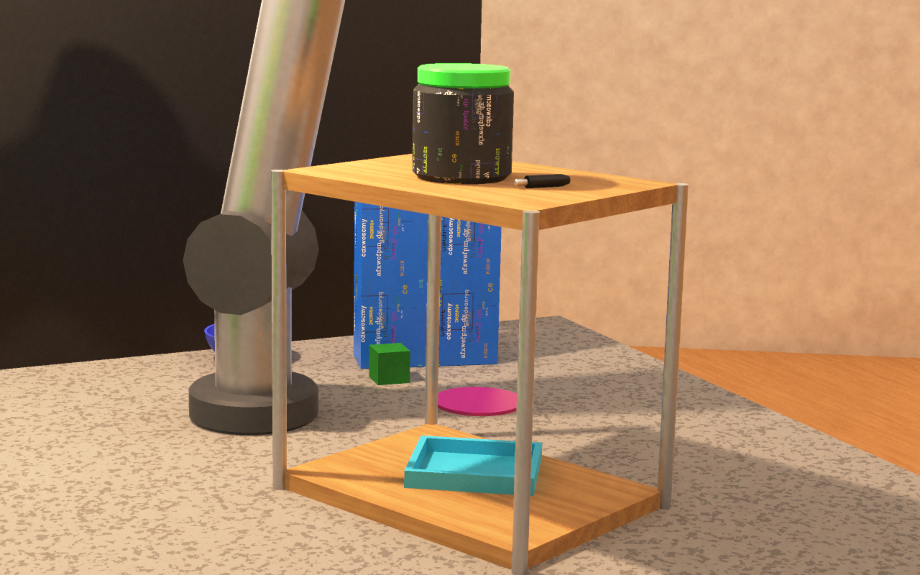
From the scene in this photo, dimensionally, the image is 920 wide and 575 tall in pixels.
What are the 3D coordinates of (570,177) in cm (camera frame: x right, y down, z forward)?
(9.7, -9.6, 134.5)

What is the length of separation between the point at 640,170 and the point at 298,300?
2943 mm

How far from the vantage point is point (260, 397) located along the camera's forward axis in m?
1.570

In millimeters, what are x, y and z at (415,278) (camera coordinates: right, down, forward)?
(-52, -11, 1801)

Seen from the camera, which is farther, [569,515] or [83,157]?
[83,157]

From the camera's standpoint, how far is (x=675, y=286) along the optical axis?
4.380ft

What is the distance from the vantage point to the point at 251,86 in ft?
4.971

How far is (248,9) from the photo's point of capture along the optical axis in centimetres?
210.7

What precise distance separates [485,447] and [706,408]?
0.338 metres

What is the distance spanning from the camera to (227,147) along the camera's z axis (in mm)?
2135

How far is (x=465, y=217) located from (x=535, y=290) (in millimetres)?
86

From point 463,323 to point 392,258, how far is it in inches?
4.63

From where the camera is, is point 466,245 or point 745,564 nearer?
point 745,564

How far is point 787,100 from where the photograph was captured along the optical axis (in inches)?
194.39

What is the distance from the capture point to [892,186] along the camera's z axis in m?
4.969

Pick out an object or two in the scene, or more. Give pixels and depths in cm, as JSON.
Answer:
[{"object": "coaster", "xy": [477, 401], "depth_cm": 168.1}, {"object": "block", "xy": [389, 364], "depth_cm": 174.6}]

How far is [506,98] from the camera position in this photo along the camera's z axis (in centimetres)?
129.2

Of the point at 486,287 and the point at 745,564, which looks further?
the point at 486,287
